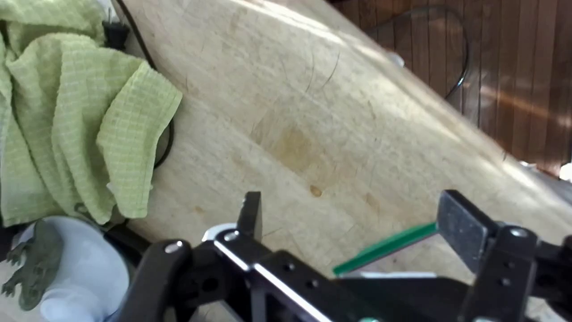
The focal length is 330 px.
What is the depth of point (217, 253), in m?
0.111
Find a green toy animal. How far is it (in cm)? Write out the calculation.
Position in the image: (35, 268)
Endpoints: (11, 251), (54, 278)
Apparent size = sqrt((54 - 11)**2 + (278 - 251)**2) = 51 px
Physical size ~ 7.6 cm
Distance from the camera = focal length * physical size / apparent size = 330 * 7.6 / 51 = 49.2 cm
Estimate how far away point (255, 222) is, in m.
0.129
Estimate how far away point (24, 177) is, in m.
0.383
